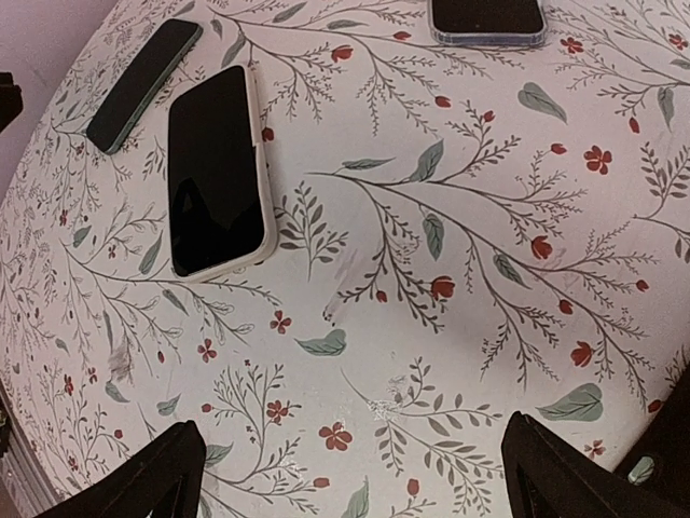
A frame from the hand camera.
What distance along the pointing axis separates the jaws from the phone case at (x=266, y=247)? Answer in a sentence. In the gripper's forward direction, the gap from the tips to the phone case at (x=266, y=247) measures 118 mm.
Are the gripper and the phone case at (x=266, y=247) aligned to within 20 mm? Write 1 for yes and 0 for no. 0
